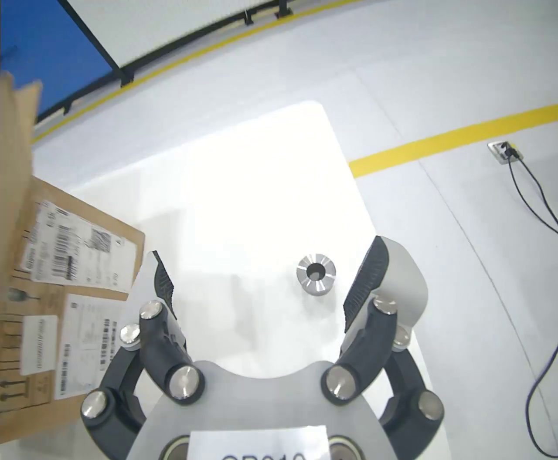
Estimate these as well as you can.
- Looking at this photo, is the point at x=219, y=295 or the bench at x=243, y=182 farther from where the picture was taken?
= bench at x=243, y=182
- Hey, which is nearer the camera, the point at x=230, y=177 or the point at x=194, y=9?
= point at x=230, y=177
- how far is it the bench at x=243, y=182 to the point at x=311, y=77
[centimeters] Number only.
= 135.4
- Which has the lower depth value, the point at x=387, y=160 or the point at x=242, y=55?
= point at x=387, y=160
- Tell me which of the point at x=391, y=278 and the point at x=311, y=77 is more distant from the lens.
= point at x=311, y=77
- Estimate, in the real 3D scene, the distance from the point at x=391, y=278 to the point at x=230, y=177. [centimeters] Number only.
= 30.7
